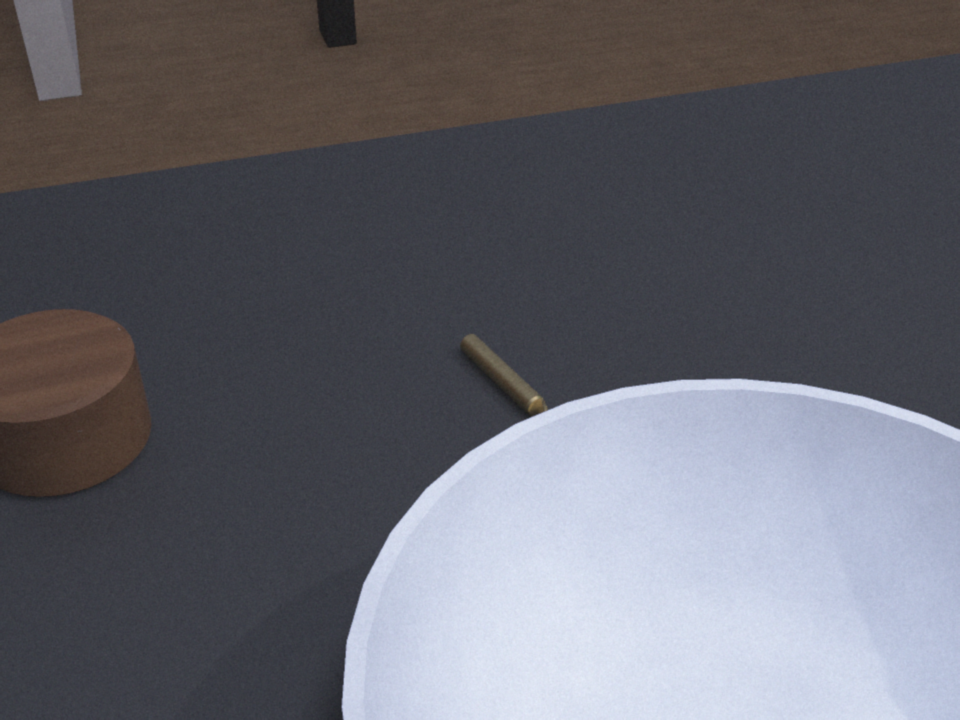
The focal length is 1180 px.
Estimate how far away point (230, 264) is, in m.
0.328
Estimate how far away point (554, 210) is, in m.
0.350
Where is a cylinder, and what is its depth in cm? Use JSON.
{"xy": [68, 402], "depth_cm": 24.5}
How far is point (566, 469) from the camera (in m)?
0.219
